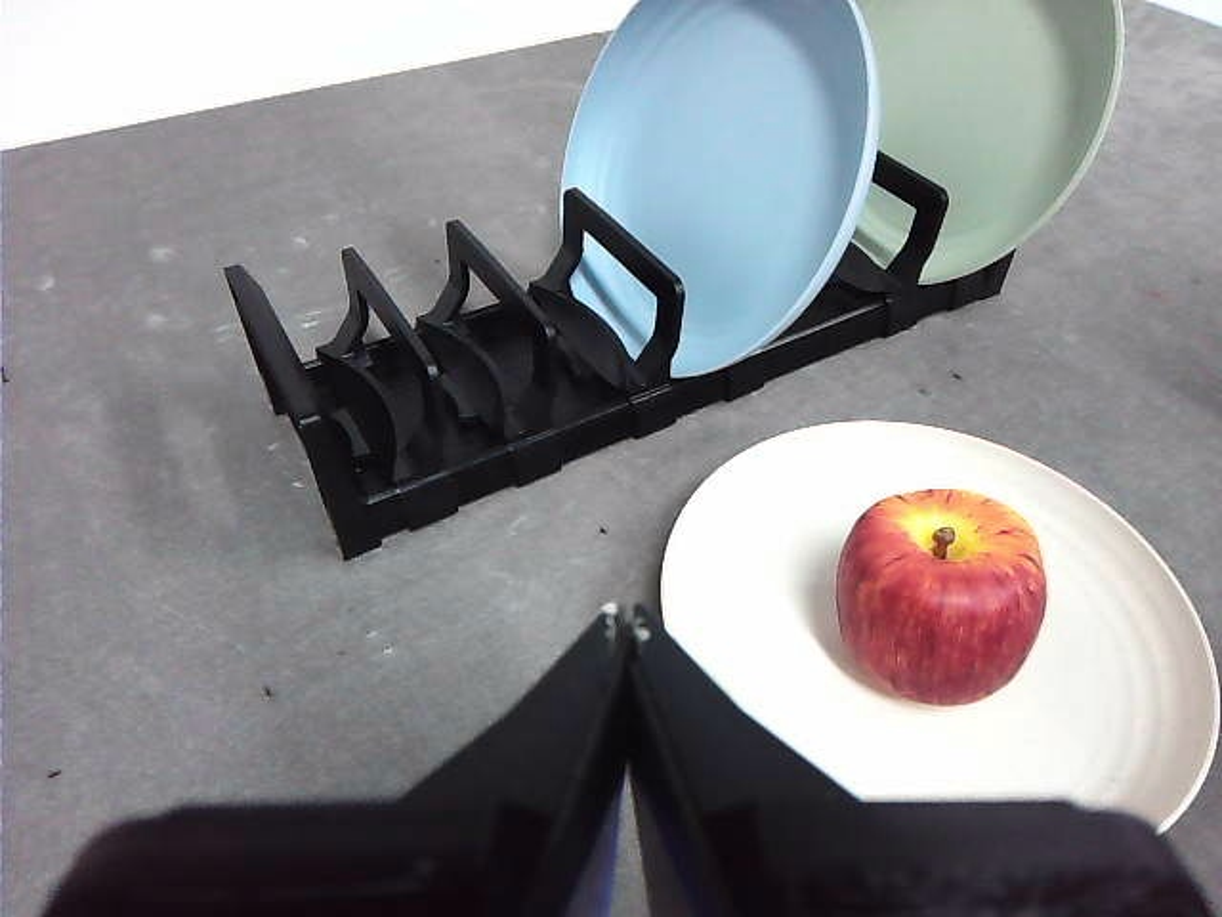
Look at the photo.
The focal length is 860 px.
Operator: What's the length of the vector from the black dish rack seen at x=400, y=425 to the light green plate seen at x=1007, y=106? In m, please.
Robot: 0.353 meters.
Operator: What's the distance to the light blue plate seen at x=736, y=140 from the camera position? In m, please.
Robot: 0.420 meters.
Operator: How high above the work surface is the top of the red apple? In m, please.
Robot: 0.072 meters.
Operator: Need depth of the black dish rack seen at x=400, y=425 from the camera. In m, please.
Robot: 0.395 meters.
